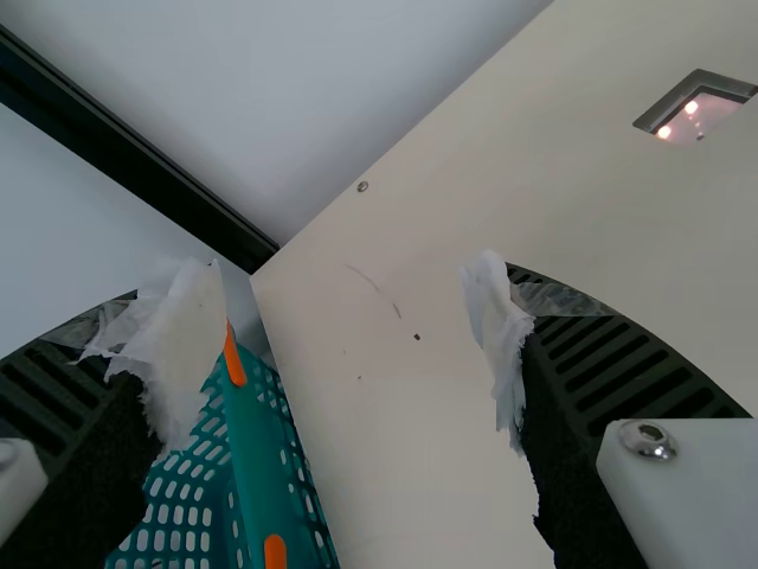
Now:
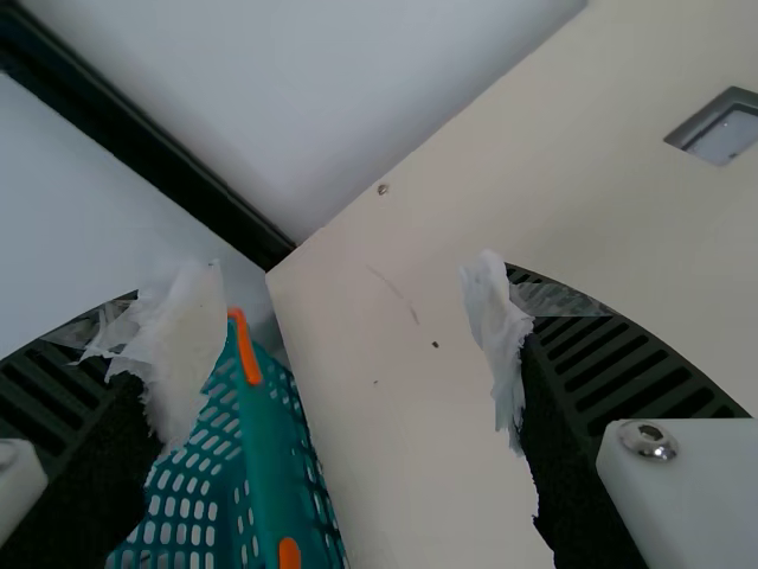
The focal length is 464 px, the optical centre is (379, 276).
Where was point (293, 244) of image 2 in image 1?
[276, 246]
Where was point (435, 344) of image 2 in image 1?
[417, 337]
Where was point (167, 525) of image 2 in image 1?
[161, 532]
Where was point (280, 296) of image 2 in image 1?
[264, 298]
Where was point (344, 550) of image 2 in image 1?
[333, 547]
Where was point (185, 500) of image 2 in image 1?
[178, 507]
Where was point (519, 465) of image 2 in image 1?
[503, 452]
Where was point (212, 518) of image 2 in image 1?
[207, 524]
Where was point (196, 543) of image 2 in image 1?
[190, 549]
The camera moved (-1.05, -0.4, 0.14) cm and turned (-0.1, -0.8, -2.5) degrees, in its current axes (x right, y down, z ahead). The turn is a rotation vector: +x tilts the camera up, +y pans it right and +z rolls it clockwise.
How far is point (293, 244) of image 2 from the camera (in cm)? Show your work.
Same point in image 1: (276, 246)
Lens distortion: small
Without the rotation = (276, 246) rotated by (0.1, 0.8, 2.5) degrees = (284, 241)
Parallax in x = 284 - 293 = -9 px, too small to triangulate
Depth: about 58.0 cm
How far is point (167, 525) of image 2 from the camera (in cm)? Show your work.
Same point in image 1: (161, 532)
Lens distortion: small
Without the rotation = (161, 532) rotated by (0.1, 0.8, 2.5) degrees = (158, 520)
Parallax in x = 158 - 167 = -9 px, too small to triangulate
Depth: about 50.5 cm
